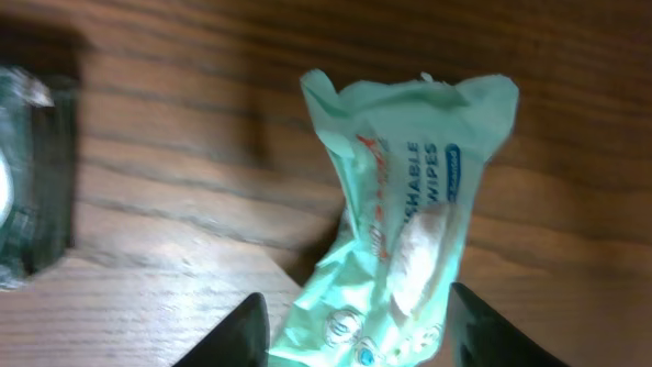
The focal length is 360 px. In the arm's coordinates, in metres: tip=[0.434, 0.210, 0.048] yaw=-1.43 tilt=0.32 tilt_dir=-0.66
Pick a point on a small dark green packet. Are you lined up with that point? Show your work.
Small dark green packet: pixel (37, 99)
Spot straight below the gripper: (339, 302)
Error right in the image ≈ -0.078 m
Error up in the image ≈ 0.057 m
Image right, in the arm's axes = (cos(yaw), sin(yaw)) = (cos(-1.43), sin(-1.43)) = (0.140, -0.990)
Image up, in the arm's axes = (-sin(yaw), cos(yaw)) = (0.990, 0.140)
Move = error right × image right + error up × image up = -0.078 × (0.140, -0.990) + 0.057 × (0.990, 0.140) = (0.046, 0.085) m
Target = tip + move = (0.434, 0.210) + (0.046, 0.085) = (0.480, 0.295) m
Length of the move = √(0.046² + 0.085²) = 0.097 m
Lined up (within 0.02 m)? 0.097 ≥ 0.02, so no
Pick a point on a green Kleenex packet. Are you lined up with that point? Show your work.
Green Kleenex packet: pixel (413, 134)
Spot straight below the gripper: (339, 302)
Error right in the image ≈ 0.022 m
Error up in the image ≈ 0.048 m
Image right, in the arm's axes = (cos(yaw), sin(yaw)) = (cos(-1.43), sin(-1.43)) = (0.140, -0.990)
Image up, in the arm's axes = (-sin(yaw), cos(yaw)) = (0.990, 0.140)
Move = error right × image right + error up × image up = 0.022 × (0.140, -0.990) + 0.048 × (0.990, 0.140) = (0.051, -0.015) m
Target = tip + move = (0.434, 0.210) + (0.051, -0.015) = (0.485, 0.195) m
Length of the move = √(0.051² + (-0.015)²) = 0.053 m
Lined up (within 0.02 m)? 0.053 ≥ 0.02, so no
